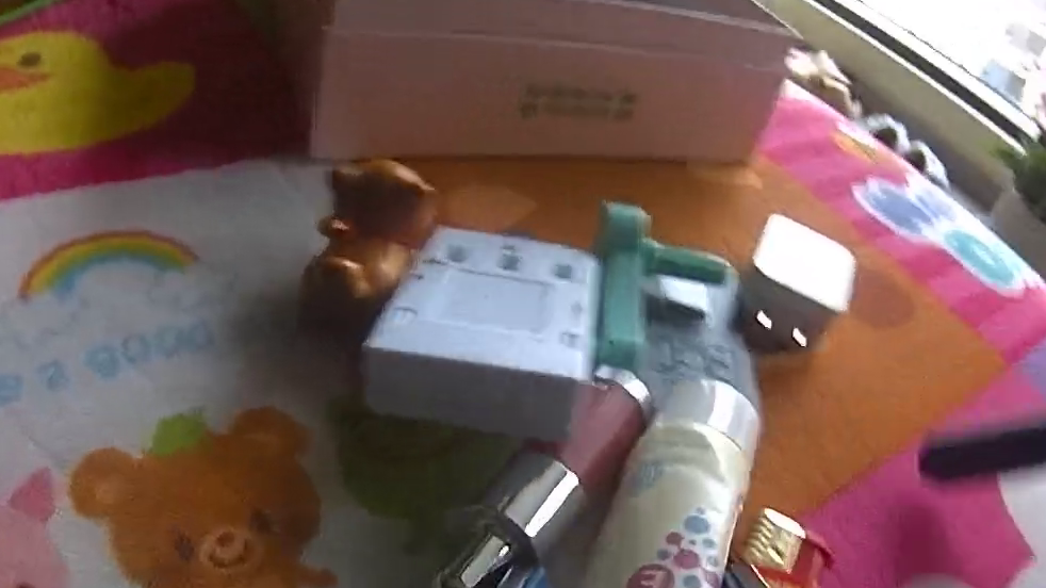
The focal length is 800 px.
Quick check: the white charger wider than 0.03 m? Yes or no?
yes
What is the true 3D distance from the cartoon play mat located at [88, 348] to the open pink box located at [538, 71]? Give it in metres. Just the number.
0.178
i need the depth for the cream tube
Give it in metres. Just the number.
0.144
